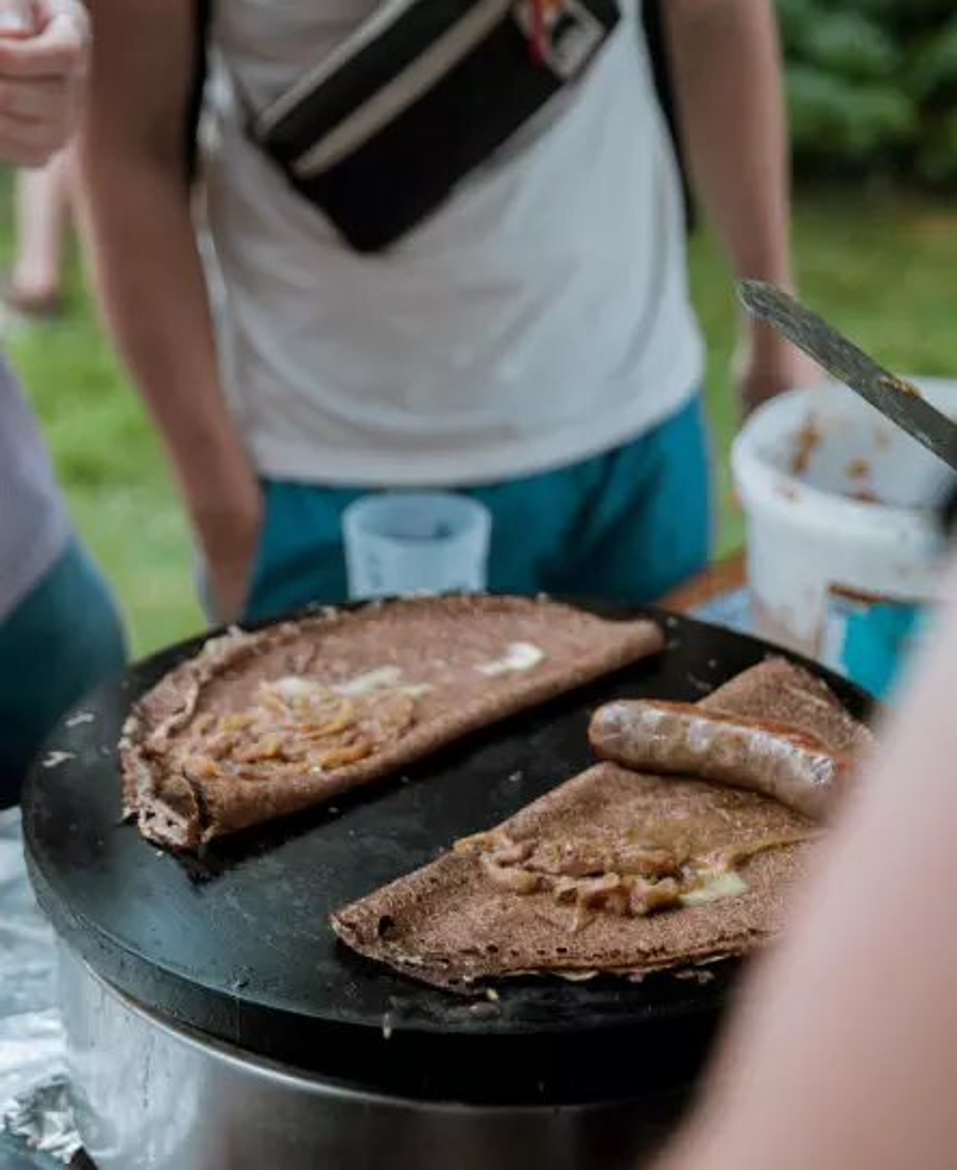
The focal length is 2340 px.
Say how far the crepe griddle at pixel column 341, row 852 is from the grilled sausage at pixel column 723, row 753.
0.18 m
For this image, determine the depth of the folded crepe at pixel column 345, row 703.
1.17 m
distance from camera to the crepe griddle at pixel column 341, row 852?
1.07 m
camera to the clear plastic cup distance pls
1.42 m
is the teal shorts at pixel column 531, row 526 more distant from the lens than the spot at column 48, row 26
Yes
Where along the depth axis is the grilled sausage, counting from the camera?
1.09 m
